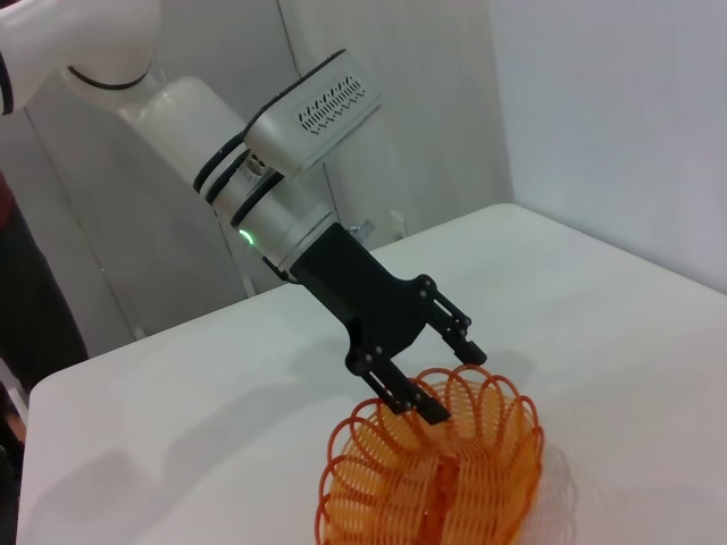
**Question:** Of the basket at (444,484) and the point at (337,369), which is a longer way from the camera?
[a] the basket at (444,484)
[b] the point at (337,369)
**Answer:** b

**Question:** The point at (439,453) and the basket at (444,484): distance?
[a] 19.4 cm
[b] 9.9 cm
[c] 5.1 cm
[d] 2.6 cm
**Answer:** d

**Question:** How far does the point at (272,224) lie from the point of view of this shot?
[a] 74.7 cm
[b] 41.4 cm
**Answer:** b

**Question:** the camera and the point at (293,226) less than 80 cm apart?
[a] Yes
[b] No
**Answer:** a

